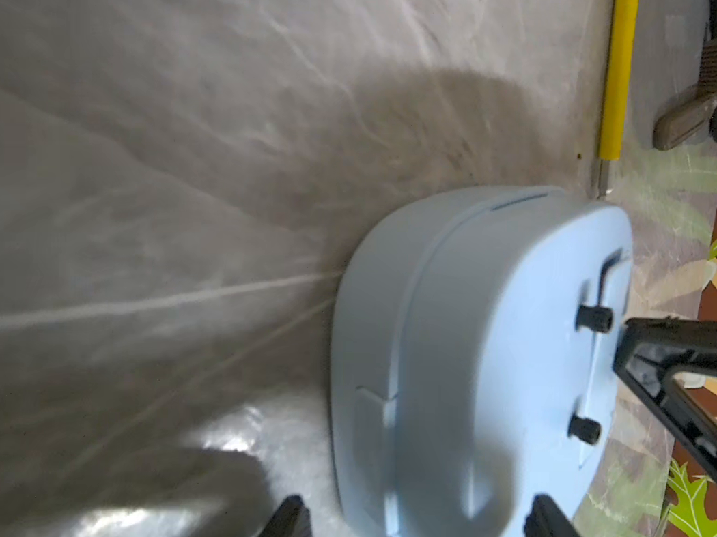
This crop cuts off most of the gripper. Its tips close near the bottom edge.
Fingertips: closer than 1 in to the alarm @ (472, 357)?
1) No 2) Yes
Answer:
1
